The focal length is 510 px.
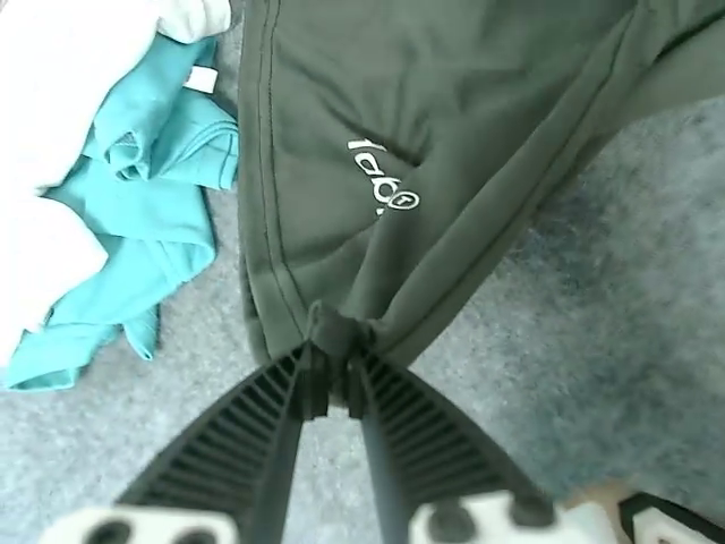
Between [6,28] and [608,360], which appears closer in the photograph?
[608,360]

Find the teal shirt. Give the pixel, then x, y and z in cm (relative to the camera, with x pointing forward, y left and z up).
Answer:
[147, 217], at (27.3, 11.3, 3.0)

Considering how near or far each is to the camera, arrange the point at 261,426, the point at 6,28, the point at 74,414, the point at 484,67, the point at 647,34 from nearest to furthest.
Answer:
the point at 261,426
the point at 647,34
the point at 484,67
the point at 6,28
the point at 74,414

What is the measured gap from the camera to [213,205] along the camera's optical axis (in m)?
0.28

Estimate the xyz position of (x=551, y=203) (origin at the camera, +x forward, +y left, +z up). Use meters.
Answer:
(0.224, -0.083, 0.031)

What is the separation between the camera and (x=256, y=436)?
0.10m

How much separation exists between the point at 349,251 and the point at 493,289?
0.220ft

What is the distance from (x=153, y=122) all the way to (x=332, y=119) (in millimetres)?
81

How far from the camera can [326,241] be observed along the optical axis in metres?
0.23

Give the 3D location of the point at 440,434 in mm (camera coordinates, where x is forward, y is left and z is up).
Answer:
(96, -15, -30)

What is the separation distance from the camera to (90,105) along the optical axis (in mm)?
252

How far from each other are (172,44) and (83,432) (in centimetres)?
22.5

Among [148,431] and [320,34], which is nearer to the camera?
[320,34]

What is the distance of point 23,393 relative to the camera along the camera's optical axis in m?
0.32

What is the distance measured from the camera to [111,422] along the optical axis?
0.30 meters

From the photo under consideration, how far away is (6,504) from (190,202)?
0.765ft

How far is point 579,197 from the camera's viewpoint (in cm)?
22.0

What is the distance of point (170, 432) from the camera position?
0.932 ft
